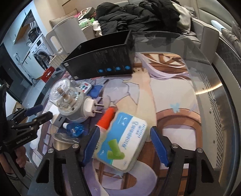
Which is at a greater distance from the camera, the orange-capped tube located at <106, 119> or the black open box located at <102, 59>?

black open box

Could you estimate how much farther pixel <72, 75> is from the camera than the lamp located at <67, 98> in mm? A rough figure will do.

108

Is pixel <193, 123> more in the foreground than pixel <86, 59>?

yes

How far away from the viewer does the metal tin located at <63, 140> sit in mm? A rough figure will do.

106

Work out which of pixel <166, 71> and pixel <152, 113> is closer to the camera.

pixel <152, 113>

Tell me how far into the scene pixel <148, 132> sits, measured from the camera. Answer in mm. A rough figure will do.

127

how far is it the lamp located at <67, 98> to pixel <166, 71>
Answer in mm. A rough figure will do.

195

